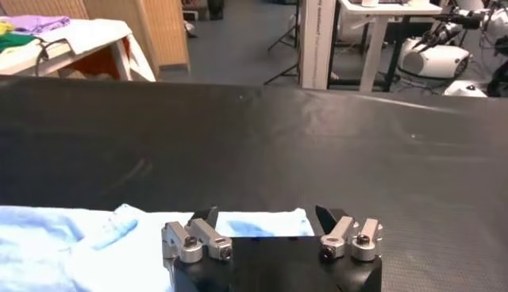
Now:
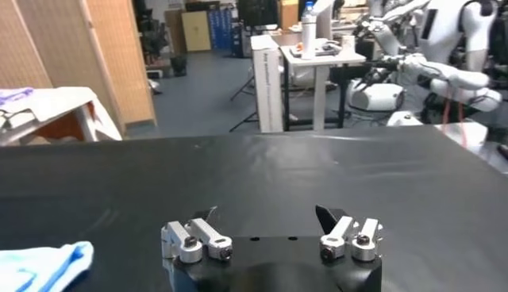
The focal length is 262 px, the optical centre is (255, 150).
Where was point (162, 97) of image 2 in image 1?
[197, 42]
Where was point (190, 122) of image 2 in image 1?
[224, 70]
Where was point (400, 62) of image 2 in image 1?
[485, 17]
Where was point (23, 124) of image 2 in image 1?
[59, 55]
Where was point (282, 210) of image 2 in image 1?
[346, 187]
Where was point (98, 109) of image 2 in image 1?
[134, 47]
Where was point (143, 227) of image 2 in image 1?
[180, 185]
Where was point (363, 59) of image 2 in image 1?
[440, 10]
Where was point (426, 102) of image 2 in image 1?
[498, 72]
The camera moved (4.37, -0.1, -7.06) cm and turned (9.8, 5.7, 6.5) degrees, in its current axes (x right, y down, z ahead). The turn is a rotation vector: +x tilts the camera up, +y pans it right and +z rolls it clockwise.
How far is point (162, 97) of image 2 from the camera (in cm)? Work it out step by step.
Same point in image 1: (197, 42)
Lens distortion: small
Without the rotation = (197, 42) rotated by (-9.8, -5.7, -6.5) degrees = (163, 97)
Disparity in x = 163 − 162 = 1 px, too small to triangulate
Estimated depth ≈ 369.7 cm
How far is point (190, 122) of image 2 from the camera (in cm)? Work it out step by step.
Same point in image 1: (224, 70)
Lens distortion: small
Without the rotation = (224, 70) rotated by (-9.8, -5.7, -6.5) degrees = (192, 121)
Disparity in x = 192 − 190 = 2 px, too small to triangulate
Estimated depth ≈ 281.0 cm
